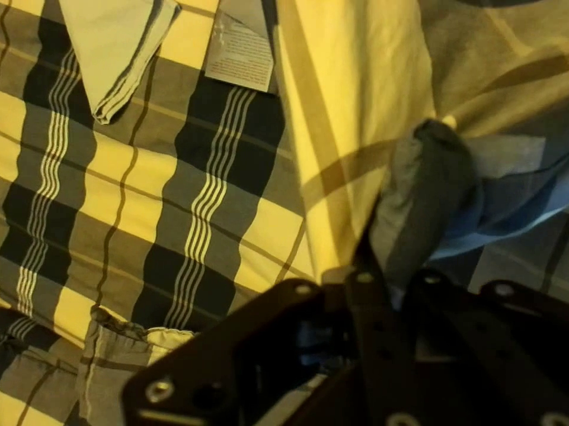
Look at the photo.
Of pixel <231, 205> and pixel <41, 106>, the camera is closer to pixel <231, 205>.
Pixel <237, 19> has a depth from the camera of 61 cm.
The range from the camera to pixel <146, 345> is 70 cm.
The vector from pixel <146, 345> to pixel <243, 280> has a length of 19 cm.
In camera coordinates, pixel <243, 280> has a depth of 66 cm.
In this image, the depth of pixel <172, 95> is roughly 69 cm.
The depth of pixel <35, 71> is 80 cm.
